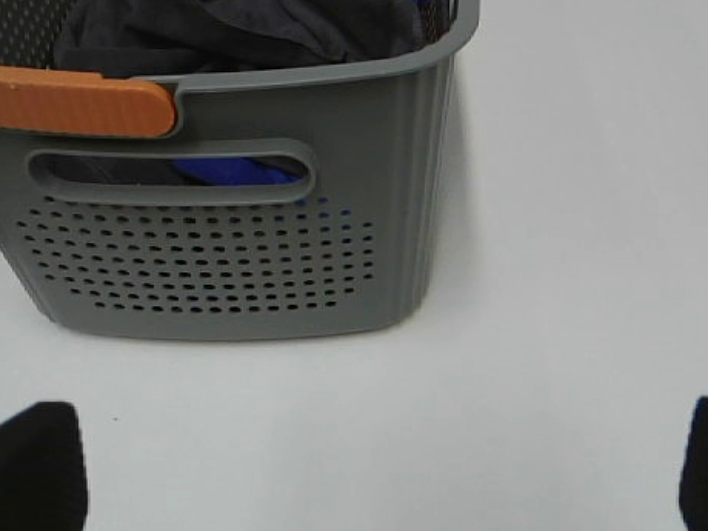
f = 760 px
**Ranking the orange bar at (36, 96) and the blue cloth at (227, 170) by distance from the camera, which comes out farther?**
It would be the blue cloth.

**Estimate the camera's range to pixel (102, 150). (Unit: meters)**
0.315m, roughly.

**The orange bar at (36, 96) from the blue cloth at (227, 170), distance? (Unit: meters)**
About 0.162m, straight-line.

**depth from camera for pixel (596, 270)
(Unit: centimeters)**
47.0cm from the camera.

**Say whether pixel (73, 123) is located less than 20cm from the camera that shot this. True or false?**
False.

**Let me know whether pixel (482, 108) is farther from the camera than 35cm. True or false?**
True.

